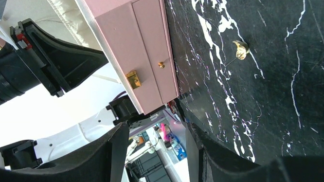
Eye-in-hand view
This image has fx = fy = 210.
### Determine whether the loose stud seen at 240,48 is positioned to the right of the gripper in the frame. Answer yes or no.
Yes.

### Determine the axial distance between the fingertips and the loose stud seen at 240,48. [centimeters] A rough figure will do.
4 cm.

